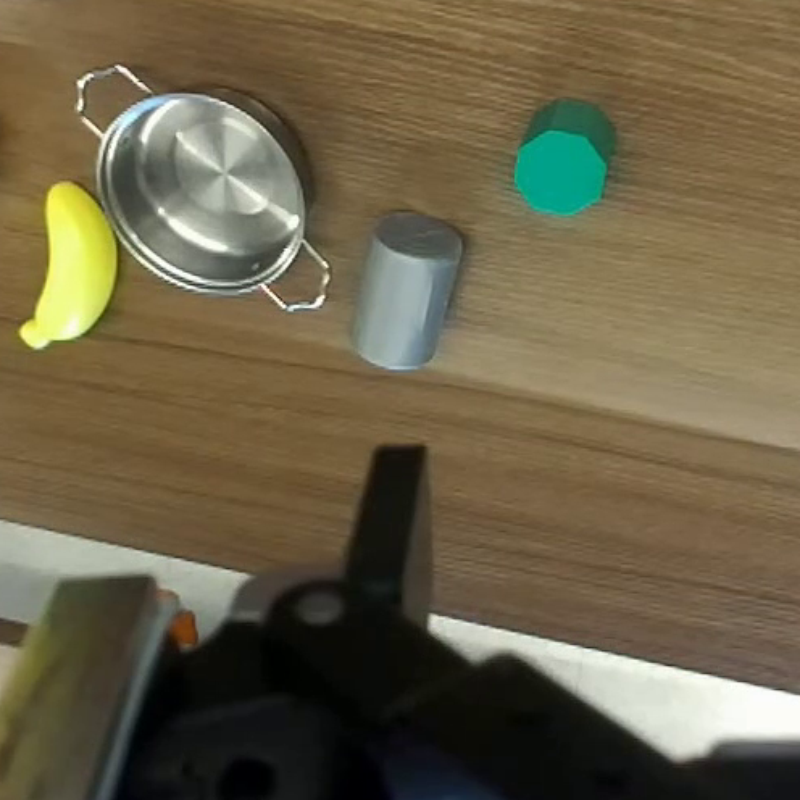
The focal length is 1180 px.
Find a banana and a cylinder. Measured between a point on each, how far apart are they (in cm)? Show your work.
Banana: pixel (75, 263), depth ≈ 58.0 cm
Cylinder: pixel (405, 294), depth ≈ 52.6 cm
Gap in the image plane ≈ 16.9 cm
Depth gap = 58.0 - 52.6 = 5.4 cm
Straight-line distance = sqrt(gap in the image plane^2 + depth gap^2) = sqrt(16.9^2 + 5.4^2) = 17.7 cm
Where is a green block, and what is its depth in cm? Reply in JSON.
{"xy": [565, 165], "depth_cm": 48.7}
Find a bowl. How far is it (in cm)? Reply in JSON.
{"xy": [200, 194], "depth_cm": 56.7}
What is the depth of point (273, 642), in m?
0.110
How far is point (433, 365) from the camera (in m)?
0.604
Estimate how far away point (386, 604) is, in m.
0.117
